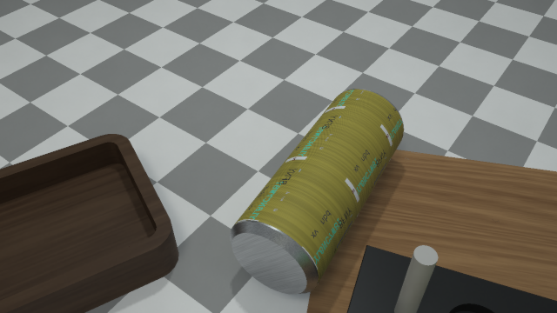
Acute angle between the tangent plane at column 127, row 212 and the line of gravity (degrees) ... 90 degrees
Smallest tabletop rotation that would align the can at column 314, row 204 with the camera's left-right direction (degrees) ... 60 degrees
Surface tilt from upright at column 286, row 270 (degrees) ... 0 degrees
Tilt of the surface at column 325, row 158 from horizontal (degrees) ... 3 degrees
